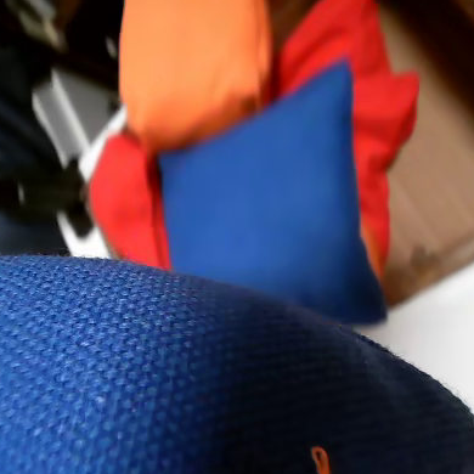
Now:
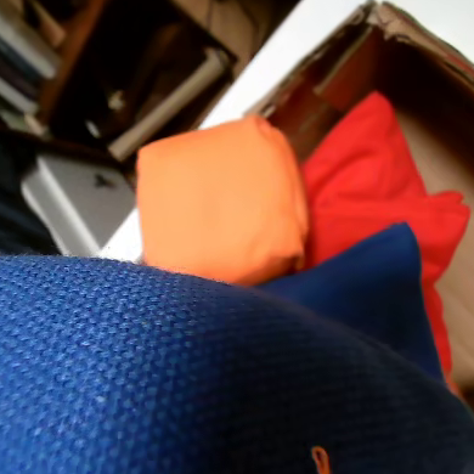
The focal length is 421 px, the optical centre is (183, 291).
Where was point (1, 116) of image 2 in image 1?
[19, 16]
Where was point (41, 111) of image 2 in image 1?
[60, 16]
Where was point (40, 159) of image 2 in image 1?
[53, 72]
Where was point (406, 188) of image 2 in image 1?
[374, 72]
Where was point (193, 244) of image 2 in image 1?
[162, 79]
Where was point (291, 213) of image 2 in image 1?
[253, 54]
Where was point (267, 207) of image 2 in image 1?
[233, 46]
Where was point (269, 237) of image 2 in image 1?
[230, 75]
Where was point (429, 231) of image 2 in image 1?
[383, 105]
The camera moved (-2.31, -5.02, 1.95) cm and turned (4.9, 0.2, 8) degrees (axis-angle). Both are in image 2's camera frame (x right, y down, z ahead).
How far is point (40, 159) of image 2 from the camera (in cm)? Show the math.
Match in image 1: (53, 72)
Lens distortion: small
Without the rotation = (53, 72) rotated by (-4.9, -0.2, -8) degrees = (31, 135)
Parallax in y = 135 - 159 = -24 px
Pixels from centre = 135 - 291 = -156 px
Depth = (focal length * move down - pixels from centre * move ahead) / parallax = (421 * (-5.02) - (-156) * 1.95) / (-24) = (-2113.42 - (-304.2)) / (-24) = -1809.22 / (-24) = 75.4 cm
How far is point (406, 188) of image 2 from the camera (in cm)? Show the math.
Match in image 1: (374, 72)
Lens distortion: small
Without the rotation = (374, 72) rotated by (-4.9, -0.2, -8) degrees = (336, 93)
Parallax in y = 93 - 188 = -95 px
Pixels from centre = 93 - 291 = -198 px
Depth = (focal length * move down - pixels from centre * move ahead) / parallax = (421 * (-5.02) - (-198) * 1.95) / (-95) = (-2113.42 - (-386.1)) / (-95) = -1727.32 / (-95) = 18.2 cm
